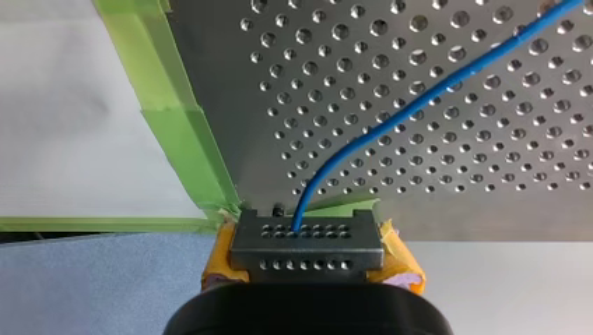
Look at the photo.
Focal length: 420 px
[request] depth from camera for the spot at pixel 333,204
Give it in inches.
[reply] I'd say 13.5 in.
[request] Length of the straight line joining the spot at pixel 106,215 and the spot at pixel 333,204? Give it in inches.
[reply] Roughly 8.9 in.
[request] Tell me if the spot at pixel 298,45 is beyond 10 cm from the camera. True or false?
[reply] True
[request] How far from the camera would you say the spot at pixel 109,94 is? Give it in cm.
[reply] The spot at pixel 109,94 sits about 28.8 cm away.
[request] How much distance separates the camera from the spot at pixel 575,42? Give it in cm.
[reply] The camera is 21.7 cm from the spot at pixel 575,42.
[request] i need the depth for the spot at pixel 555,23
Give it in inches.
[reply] It's about 8.3 in away.
